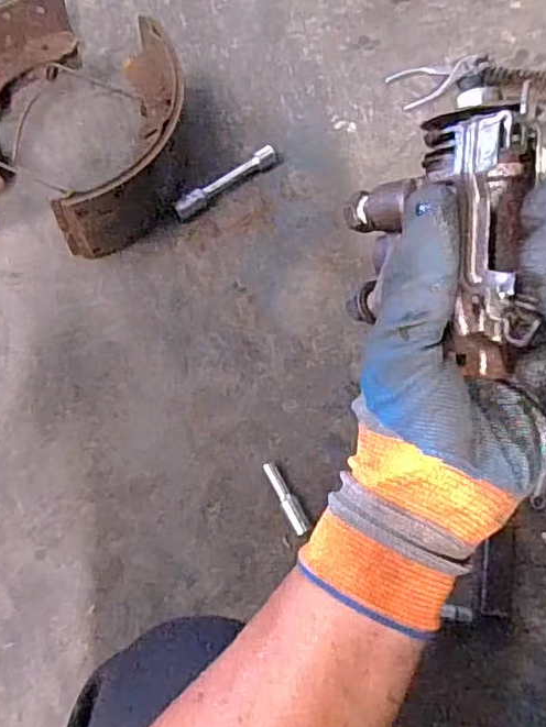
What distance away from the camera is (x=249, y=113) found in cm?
81.7

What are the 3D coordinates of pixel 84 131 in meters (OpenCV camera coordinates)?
(-0.242, -0.297, 0.778)

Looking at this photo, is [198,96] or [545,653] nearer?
[545,653]

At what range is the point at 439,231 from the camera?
23.4cm

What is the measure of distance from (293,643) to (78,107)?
740 millimetres

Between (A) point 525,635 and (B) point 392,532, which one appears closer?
(B) point 392,532

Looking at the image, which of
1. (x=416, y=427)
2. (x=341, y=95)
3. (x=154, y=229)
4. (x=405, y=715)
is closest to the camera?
(x=416, y=427)

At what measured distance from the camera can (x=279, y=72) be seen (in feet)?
2.77

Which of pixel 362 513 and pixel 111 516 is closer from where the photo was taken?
pixel 362 513

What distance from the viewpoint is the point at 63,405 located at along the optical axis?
681mm

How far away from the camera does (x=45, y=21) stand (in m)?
0.72

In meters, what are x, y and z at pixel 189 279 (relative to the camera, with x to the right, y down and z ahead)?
(-0.099, -0.099, 0.733)

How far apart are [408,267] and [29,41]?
2.245 ft

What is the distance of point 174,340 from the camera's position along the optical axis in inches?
28.03

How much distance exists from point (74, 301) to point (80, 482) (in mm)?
207

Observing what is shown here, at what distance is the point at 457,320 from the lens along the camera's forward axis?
0.869 ft

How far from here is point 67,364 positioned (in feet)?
2.27

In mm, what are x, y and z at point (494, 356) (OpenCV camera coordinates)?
(89, -3, 258)

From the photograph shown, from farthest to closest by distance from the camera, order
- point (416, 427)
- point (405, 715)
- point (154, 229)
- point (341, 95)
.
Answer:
point (341, 95) > point (154, 229) > point (405, 715) > point (416, 427)

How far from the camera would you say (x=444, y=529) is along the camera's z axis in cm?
25.3

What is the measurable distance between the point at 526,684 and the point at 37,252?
27.76 inches

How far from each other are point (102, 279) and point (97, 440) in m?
0.19

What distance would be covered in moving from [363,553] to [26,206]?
64.8 centimetres
